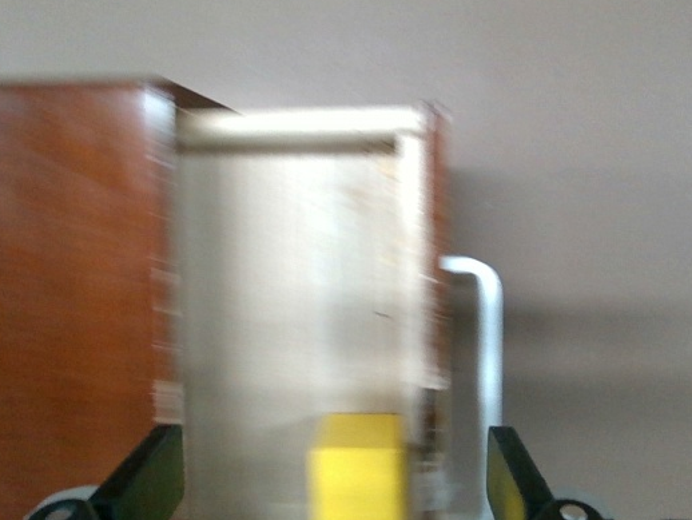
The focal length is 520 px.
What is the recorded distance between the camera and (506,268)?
16.85 inches

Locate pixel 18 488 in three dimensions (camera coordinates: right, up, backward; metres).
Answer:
(-0.163, -0.114, -0.268)

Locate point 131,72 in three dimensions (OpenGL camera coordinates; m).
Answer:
(-0.185, 0.162, -0.448)

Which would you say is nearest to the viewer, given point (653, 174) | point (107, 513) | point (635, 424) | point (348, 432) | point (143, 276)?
point (107, 513)

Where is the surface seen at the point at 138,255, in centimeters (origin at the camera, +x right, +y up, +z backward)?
(-9.6, 0.2, -24.3)

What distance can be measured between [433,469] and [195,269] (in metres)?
0.171

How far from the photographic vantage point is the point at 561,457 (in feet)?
1.452

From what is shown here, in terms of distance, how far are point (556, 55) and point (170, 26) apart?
323mm

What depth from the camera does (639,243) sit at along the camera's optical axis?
41.2cm

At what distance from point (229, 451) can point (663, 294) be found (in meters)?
0.357

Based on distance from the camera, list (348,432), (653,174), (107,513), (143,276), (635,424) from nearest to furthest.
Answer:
(107,513) → (143,276) → (348,432) → (653,174) → (635,424)

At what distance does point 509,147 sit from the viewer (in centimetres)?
41.5

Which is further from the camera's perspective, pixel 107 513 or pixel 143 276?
pixel 143 276

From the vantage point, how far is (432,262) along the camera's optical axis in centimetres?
25.5

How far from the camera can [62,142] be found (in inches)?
9.53

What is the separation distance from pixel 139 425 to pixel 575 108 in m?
0.380

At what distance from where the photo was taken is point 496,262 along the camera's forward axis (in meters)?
0.428

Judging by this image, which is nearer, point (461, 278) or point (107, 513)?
point (107, 513)

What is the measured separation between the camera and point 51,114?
24.1 cm

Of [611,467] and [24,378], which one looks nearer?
[24,378]

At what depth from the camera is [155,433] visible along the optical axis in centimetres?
14.7

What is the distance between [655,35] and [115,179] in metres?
0.407

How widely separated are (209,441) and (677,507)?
39.9 centimetres
